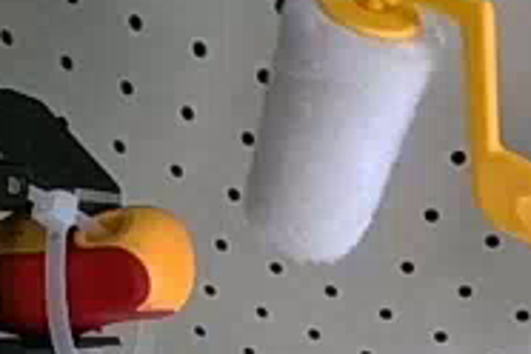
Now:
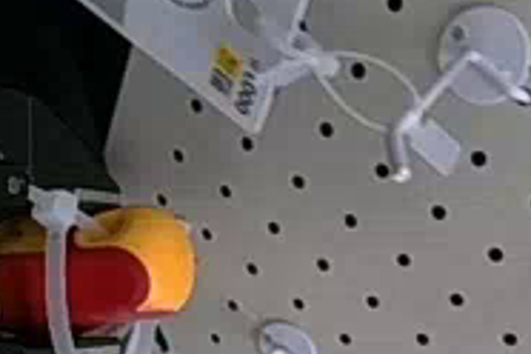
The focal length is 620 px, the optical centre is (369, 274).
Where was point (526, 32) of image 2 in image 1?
out of view
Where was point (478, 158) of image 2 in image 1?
[140, 24]
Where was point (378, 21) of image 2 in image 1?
out of view
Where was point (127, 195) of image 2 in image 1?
out of view
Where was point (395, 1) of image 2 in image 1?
out of view
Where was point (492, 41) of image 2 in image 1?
out of view
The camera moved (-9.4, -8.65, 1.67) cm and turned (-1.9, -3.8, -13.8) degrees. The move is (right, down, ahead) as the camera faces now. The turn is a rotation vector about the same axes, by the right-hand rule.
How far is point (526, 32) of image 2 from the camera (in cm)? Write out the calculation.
Match in image 1: out of view, so can't triangulate
Depth by eye ~ 21.1 cm
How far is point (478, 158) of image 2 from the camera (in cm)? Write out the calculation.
Match in image 1: (140, 24)
Lens distortion: small
Without the rotation = (140, 24) rotated by (1.9, 3.8, 13.8) degrees = (250, -38)
Disparity in x = 250 - 478 = -228 px
Pixels from centre = 250 - 369 = -119 px
Depth = (focal length * move right - pixels from centre * move ahead) / disparity = (620 * (-9.4) - (-119) * 1.67) / (-228) = (-5828 - (-198.73)) / (-228) = -5629.27 / (-228) = 24.7 cm
